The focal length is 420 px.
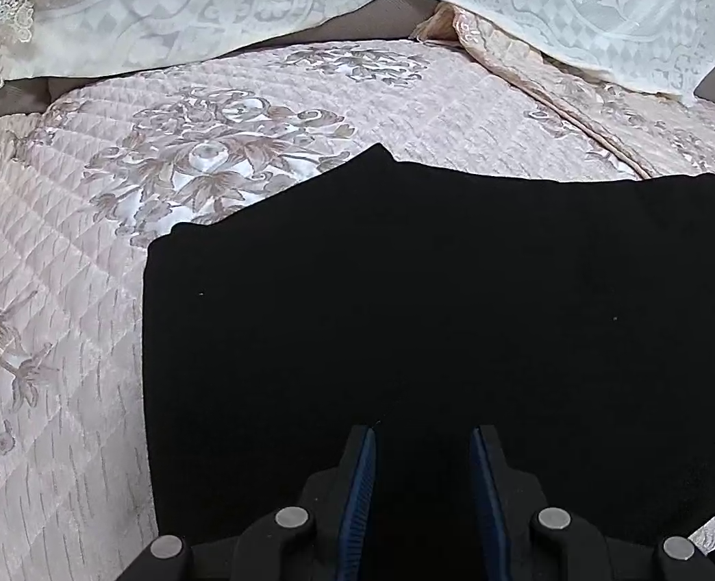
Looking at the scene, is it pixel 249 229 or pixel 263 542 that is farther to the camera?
pixel 249 229

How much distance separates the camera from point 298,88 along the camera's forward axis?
348 millimetres

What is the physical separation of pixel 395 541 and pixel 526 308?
0.107 meters

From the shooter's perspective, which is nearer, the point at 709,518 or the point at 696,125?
the point at 709,518

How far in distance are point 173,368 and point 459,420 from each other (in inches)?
4.12

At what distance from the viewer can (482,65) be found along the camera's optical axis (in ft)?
1.403

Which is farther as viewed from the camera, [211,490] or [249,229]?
[249,229]

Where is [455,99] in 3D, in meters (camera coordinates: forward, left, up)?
(0.341, -0.082, 0.172)

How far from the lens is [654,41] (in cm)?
53.4

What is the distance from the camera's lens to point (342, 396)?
0.457 ft

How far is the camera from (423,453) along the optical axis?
0.418 feet

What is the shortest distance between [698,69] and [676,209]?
74.5cm

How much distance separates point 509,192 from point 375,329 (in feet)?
0.395

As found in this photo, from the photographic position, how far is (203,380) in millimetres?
141

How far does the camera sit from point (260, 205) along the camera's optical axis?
20.6 cm

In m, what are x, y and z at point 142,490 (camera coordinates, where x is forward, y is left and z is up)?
(0.122, 0.079, -0.067)

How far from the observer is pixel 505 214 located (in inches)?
8.05
